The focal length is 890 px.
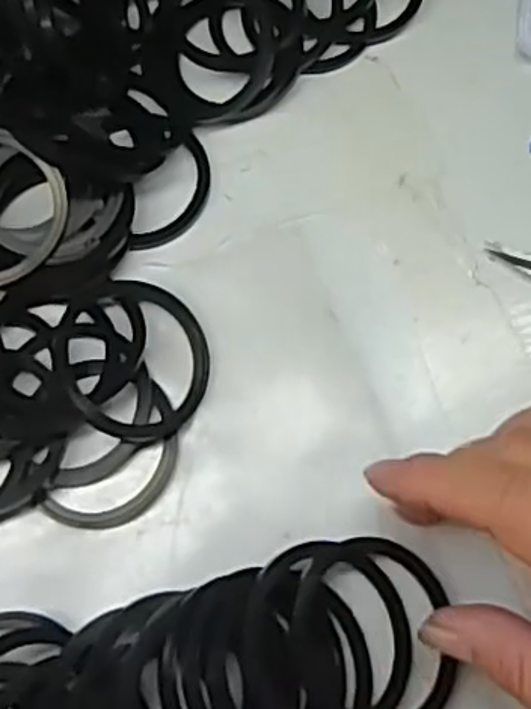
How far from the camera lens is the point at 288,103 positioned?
0.35 metres

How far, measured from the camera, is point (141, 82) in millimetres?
341

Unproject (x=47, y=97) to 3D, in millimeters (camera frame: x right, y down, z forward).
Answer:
(-79, -94, 312)

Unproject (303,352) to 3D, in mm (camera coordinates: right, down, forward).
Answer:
(14, -2, 327)

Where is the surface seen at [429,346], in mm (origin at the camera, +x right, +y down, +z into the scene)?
(60, -4, 329)

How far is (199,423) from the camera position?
1.058 ft

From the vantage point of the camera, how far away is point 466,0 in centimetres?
35.8

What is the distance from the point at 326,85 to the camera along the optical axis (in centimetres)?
35.4

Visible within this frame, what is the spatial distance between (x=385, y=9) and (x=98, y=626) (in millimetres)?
257

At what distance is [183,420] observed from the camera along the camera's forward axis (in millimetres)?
320

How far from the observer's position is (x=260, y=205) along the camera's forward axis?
33.9cm

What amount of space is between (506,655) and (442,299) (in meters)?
0.13

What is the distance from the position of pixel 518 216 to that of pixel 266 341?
10.9 cm

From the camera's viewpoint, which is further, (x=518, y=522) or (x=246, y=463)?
(x=246, y=463)

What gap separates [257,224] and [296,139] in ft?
0.13

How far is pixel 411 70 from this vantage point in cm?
35.3

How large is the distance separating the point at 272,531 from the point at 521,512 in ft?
0.33

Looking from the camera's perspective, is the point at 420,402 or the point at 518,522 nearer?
the point at 518,522

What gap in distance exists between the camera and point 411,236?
1.109ft

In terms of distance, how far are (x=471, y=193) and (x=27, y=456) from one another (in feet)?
0.62
